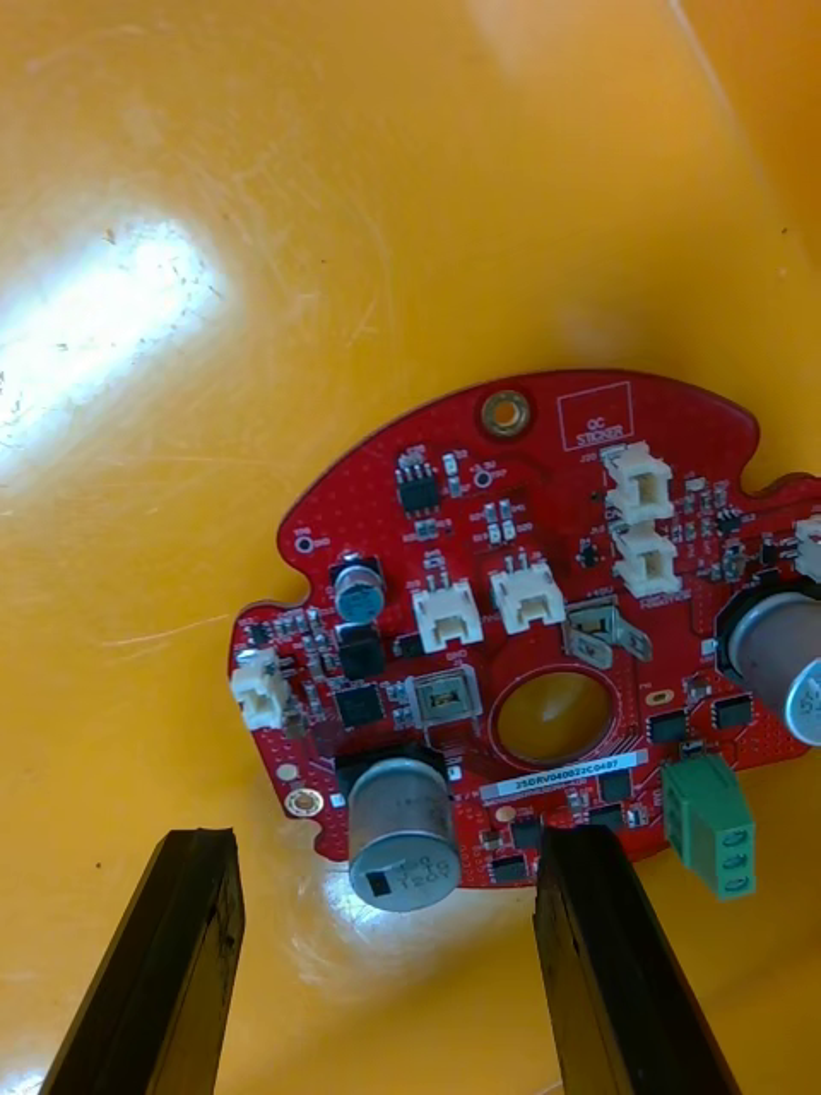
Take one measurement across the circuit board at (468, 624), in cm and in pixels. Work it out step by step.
Real size: about 6.9 cm
Edges: (244, 612), (715, 639)
Apparent size = sqrt((715 - 244)^2 + (639 - 612)^2) = 472 px
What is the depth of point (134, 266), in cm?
9.4
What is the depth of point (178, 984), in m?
0.075
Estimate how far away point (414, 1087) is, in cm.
13.3
